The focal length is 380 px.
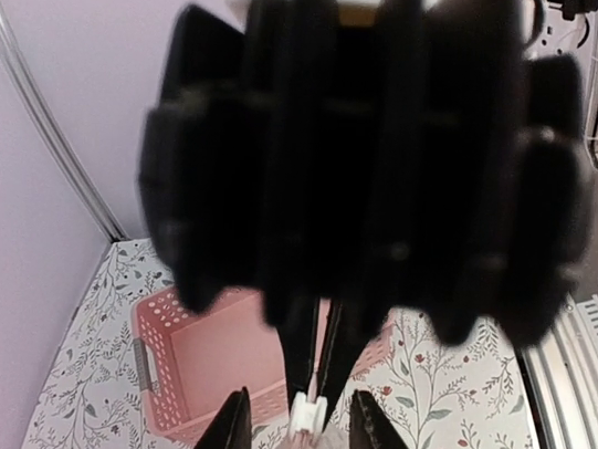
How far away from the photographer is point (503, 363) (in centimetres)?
38.0

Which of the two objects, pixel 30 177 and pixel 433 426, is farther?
pixel 30 177

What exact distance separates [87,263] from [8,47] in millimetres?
465

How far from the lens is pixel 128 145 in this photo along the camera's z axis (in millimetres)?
655

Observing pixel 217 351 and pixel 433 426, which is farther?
pixel 217 351

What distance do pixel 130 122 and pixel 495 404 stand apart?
70.6 cm

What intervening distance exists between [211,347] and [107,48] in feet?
1.664

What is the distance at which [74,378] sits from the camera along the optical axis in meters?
0.500

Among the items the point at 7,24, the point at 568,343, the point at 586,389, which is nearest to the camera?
the point at 586,389

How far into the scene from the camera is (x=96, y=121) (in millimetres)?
623

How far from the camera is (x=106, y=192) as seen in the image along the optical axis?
736 mm

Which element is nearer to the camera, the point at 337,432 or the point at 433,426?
the point at 433,426

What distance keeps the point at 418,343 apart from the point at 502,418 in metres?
0.142

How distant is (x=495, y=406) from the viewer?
0.345m

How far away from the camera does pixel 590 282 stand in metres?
0.409

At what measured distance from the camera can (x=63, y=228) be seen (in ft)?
2.120

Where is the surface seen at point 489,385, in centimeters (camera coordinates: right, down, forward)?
(21.6, 18.4, 36.6)

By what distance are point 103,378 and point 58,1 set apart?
61.9 cm

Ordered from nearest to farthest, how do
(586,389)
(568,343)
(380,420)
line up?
1. (380,420)
2. (586,389)
3. (568,343)

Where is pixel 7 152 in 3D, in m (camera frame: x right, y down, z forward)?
(-0.514, -0.124, 0.518)

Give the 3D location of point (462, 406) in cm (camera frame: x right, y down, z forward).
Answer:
(18.1, 20.2, 35.8)

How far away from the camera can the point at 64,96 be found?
0.588 metres
